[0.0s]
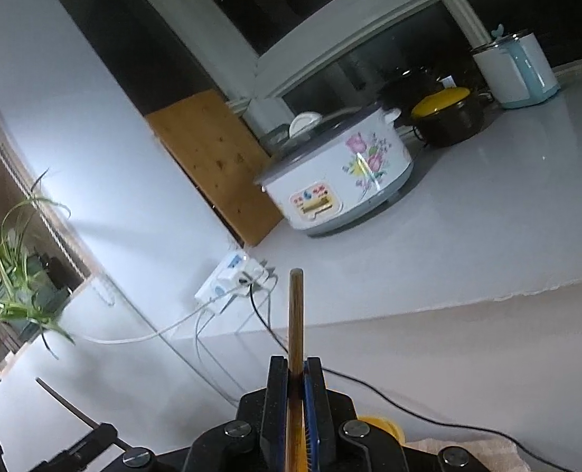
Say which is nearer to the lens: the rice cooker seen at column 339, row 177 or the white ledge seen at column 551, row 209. The white ledge.
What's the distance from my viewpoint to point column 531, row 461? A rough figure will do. It's roughly 9 inches from the lens.
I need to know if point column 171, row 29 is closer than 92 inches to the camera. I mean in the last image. yep
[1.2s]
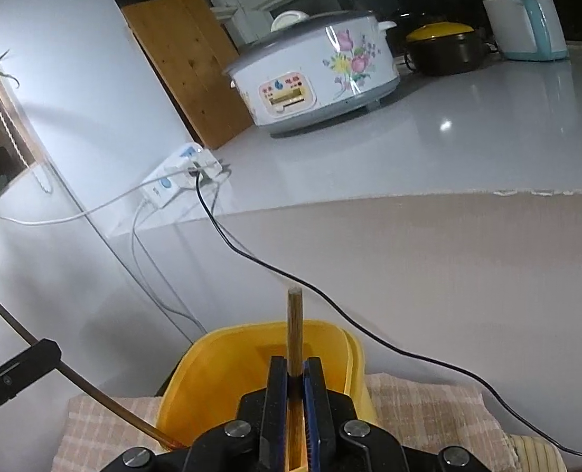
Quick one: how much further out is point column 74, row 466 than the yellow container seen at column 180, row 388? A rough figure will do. It's 4 inches deeper.
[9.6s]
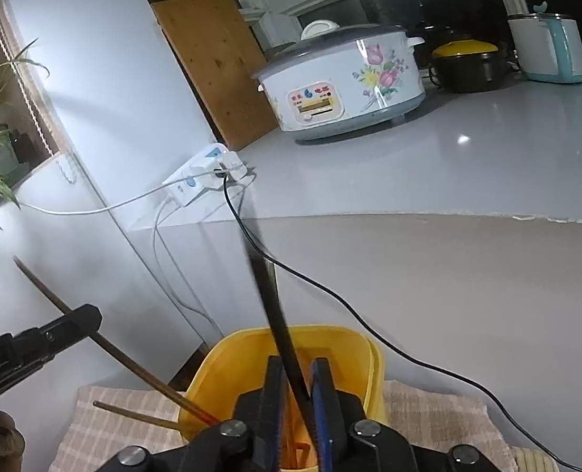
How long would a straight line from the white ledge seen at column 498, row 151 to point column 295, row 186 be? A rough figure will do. Close to 9 inches.
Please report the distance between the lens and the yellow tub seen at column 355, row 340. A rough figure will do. The camera is 8 inches from the yellow tub seen at column 355, row 340.
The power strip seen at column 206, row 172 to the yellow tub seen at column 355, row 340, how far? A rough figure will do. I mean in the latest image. It comes to 14 inches.
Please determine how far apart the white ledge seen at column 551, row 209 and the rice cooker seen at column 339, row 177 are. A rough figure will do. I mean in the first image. Roughly 12 inches in a straight line.
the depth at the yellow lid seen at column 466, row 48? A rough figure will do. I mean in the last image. It's 19 inches away.
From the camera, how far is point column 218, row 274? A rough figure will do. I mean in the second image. Maybe 16 inches.
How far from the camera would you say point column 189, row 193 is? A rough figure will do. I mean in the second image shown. About 19 inches from the camera.
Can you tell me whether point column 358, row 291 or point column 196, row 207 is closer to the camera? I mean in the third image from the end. Point column 358, row 291 is closer.
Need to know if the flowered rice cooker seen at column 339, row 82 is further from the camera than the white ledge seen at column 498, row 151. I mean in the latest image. yep
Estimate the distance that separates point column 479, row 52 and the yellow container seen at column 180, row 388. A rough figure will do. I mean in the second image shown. My estimate is 28 inches.
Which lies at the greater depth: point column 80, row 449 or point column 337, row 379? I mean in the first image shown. My answer is point column 337, row 379.
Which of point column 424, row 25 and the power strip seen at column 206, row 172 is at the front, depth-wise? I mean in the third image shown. The power strip seen at column 206, row 172 is in front.
